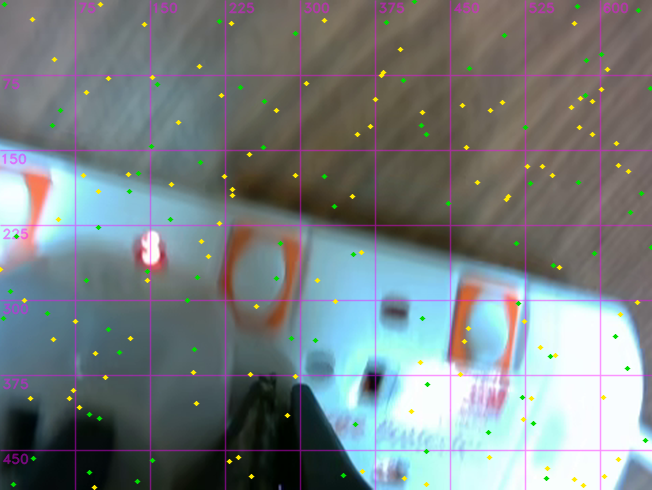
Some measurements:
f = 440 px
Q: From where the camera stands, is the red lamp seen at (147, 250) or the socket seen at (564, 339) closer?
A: red lamp
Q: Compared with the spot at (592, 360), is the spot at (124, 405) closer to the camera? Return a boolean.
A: True
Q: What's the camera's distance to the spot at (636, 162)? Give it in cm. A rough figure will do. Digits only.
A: 13
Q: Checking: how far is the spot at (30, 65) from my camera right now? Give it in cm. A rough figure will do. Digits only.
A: 10
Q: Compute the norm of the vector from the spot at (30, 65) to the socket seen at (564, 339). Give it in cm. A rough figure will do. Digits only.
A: 15
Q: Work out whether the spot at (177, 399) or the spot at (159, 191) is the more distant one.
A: spot at (159, 191)
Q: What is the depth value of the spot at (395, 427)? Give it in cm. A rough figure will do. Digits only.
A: 11
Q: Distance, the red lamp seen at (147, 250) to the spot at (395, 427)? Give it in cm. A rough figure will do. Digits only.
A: 7
